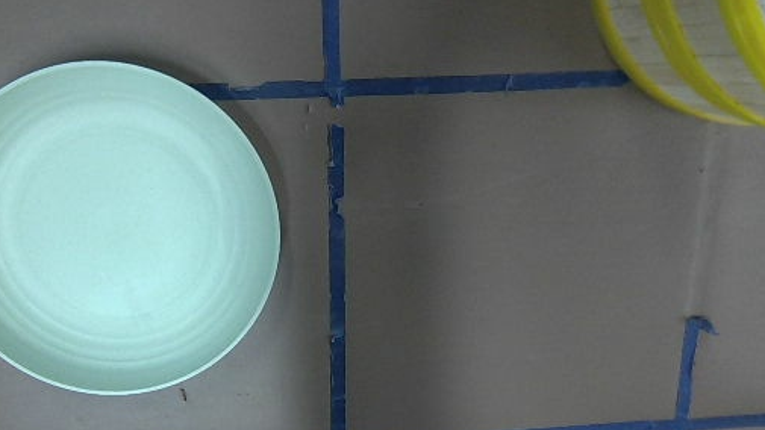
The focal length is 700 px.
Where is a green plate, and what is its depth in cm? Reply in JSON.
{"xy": [106, 218], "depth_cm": 42.7}
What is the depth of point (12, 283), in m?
0.430
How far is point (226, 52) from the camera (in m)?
0.411
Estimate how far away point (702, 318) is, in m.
0.471
